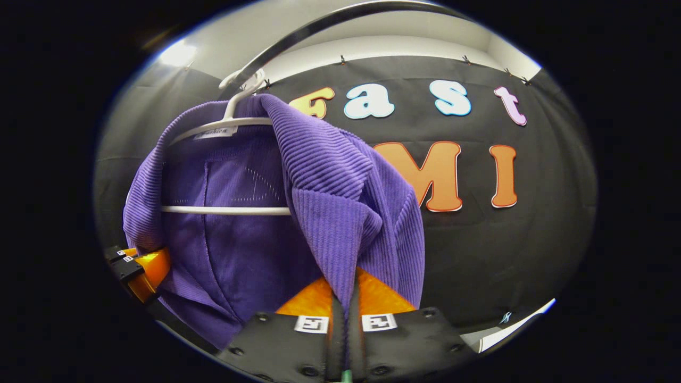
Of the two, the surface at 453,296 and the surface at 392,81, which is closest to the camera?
the surface at 453,296
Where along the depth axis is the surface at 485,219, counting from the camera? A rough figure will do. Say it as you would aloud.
five hundred twenty-seven millimetres
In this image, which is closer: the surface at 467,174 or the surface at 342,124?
the surface at 467,174
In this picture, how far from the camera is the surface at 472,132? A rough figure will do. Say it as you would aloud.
five hundred forty-two millimetres
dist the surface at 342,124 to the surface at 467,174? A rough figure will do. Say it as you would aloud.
six hundred forty millimetres
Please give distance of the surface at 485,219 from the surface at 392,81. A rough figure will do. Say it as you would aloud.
nine hundred millimetres
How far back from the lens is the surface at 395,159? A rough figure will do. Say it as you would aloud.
six hundred seventy-nine millimetres
